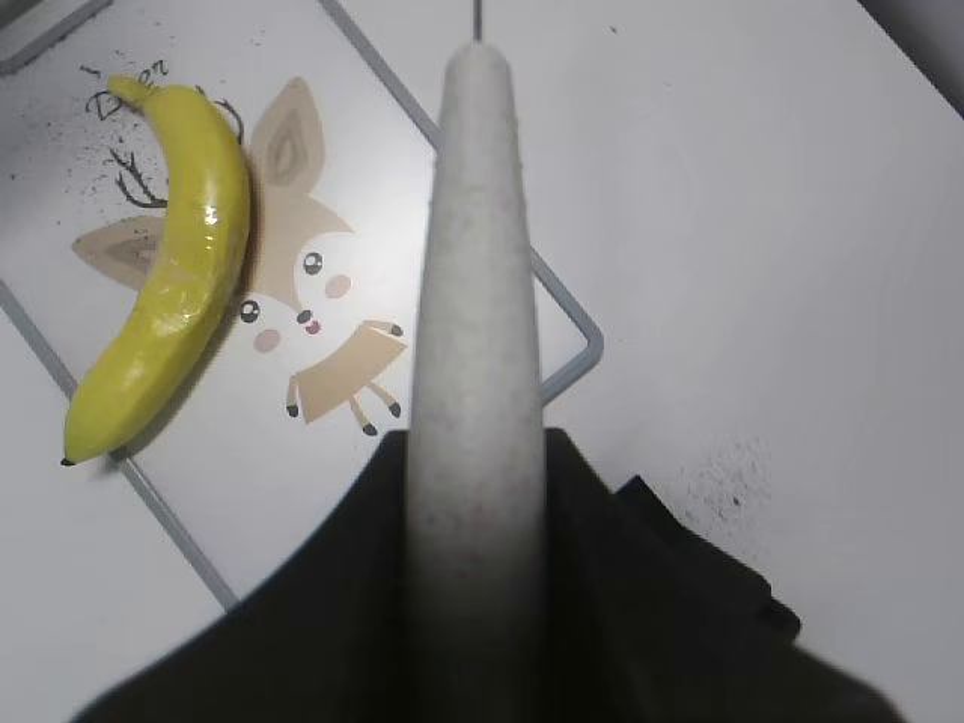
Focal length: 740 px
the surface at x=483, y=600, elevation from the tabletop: 10.8 inches
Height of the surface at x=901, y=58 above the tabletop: 0.0 inches
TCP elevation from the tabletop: 9.4 inches
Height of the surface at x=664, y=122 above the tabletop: 0.0 inches
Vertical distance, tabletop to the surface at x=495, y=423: 10.4 inches
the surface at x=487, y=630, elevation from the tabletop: 10.8 inches
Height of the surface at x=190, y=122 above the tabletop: 1.2 inches
